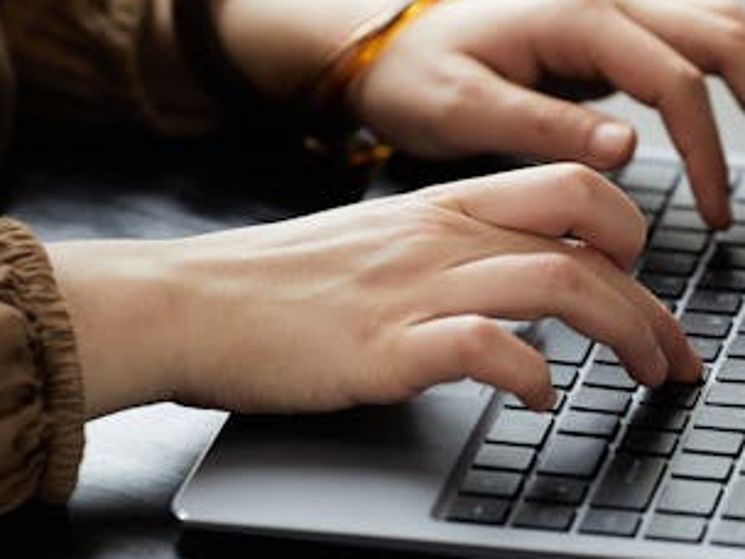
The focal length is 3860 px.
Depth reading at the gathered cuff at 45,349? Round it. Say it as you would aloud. one hundred fifteen centimetres
